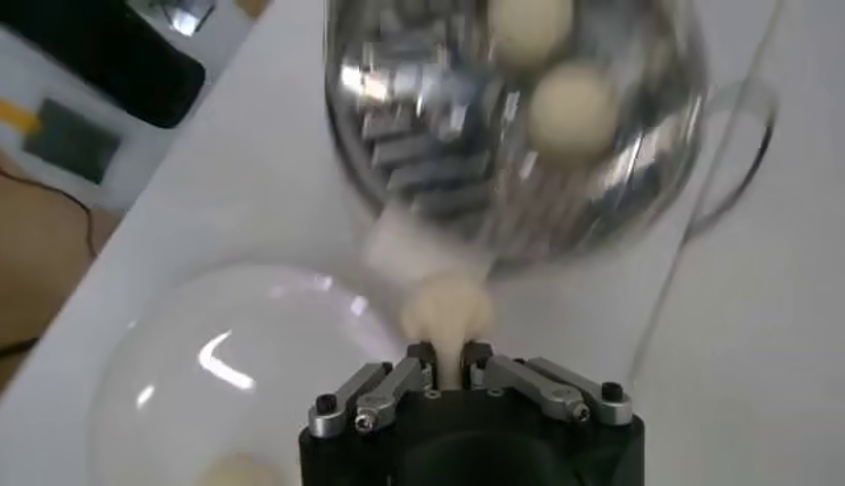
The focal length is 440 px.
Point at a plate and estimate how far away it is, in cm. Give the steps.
Location: (254, 341)
Edge pixels: (245, 266), (245, 453)
Size in the image = 453 - 266 = 187 px
Physical size: about 19.2 cm
Distance = focal length * physical size / size in the image = 440 * 19.2 / 187 = 45.2 cm
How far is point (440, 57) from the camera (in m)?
0.370
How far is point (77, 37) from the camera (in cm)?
72.3
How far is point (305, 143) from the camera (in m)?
0.495
